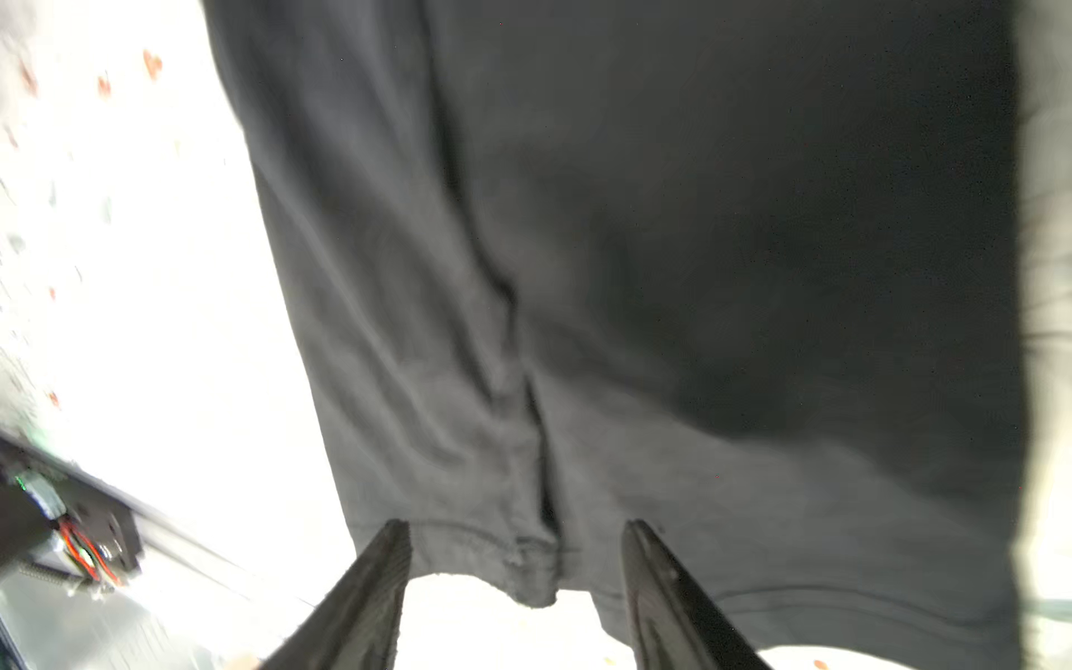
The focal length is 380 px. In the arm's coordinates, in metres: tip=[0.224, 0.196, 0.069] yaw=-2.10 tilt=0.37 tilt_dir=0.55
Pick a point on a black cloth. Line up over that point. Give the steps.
Black cloth: pixel (642, 235)
Spot straight below the gripper: (559, 428)
Offset right in the image ≈ 0.024 m
Offset up in the image ≈ 0.067 m
Image right, in the arm's axes = (cos(yaw), sin(yaw)) = (cos(-2.10), sin(-2.10)) = (-0.505, -0.863)
Image up, in the arm's axes = (-sin(yaw), cos(yaw)) = (0.863, -0.505)
Move = offset right × image right + offset up × image up = 0.024 × (-0.505, -0.863) + 0.067 × (0.863, -0.505) = (0.046, -0.055) m
New position = tip + move = (0.224, 0.196) + (0.046, -0.055) = (0.270, 0.141) m
Length of the move = √(0.046² + (-0.055)²) = 0.072 m
Lined up already (within 0.02 m)? 0.072 ≥ 0.02, so no
